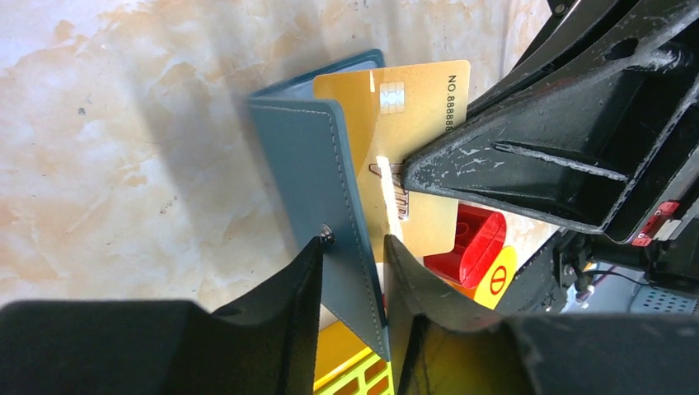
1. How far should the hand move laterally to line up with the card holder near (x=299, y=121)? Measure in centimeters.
Left 1.9 centimeters.
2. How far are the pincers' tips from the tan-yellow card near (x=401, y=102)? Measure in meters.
0.060 meters.
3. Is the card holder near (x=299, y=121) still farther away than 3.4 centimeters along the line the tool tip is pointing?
No.
